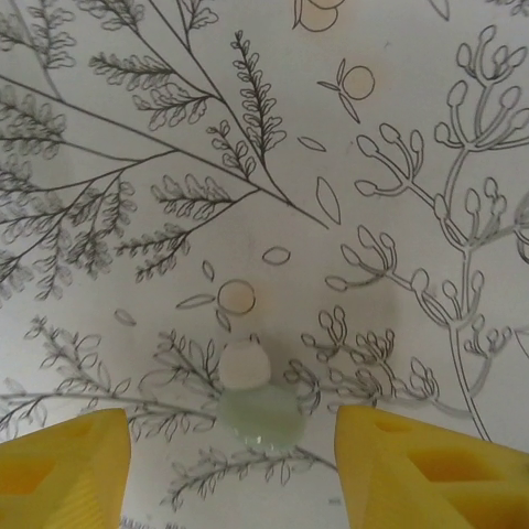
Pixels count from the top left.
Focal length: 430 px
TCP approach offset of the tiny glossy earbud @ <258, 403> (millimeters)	6
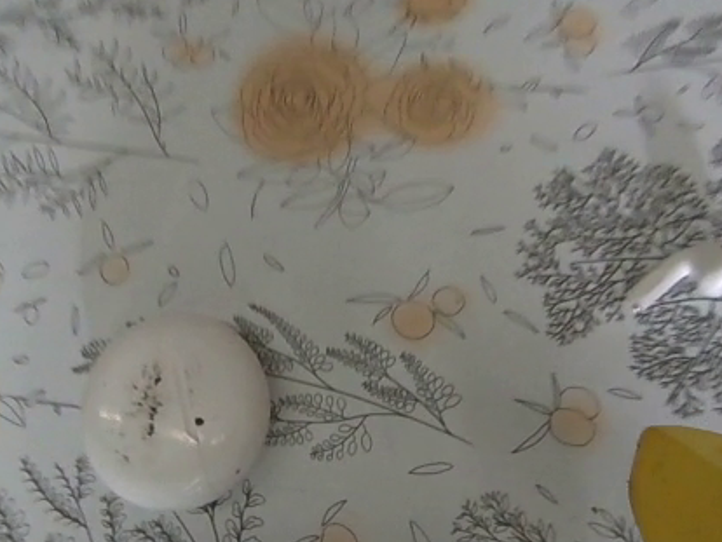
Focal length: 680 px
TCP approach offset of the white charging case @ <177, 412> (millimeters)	61
